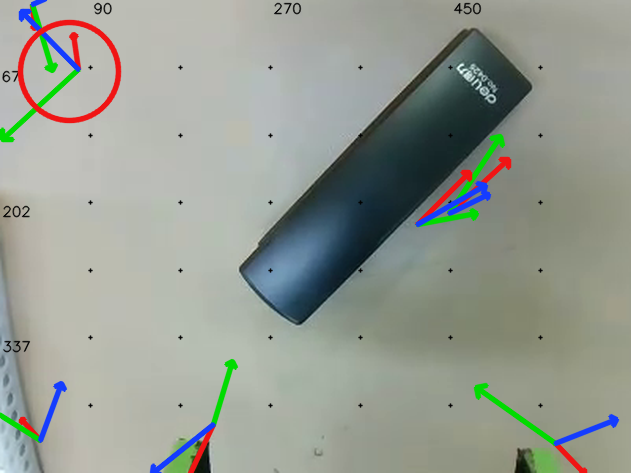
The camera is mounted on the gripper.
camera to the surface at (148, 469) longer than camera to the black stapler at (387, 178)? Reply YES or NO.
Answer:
YES.
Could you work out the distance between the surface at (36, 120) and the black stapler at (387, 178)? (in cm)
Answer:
17.7 cm.
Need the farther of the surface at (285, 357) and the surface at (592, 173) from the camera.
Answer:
The surface at (285, 357).
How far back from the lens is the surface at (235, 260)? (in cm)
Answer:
24.8 cm.
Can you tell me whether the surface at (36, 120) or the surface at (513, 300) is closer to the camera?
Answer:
The surface at (513, 300).
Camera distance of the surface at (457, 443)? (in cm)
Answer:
24.2 cm.
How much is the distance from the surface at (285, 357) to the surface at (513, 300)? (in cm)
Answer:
10.3 cm.
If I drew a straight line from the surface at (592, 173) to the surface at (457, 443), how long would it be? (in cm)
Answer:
13.2 cm.
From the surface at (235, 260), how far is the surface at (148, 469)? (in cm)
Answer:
14.4 cm.
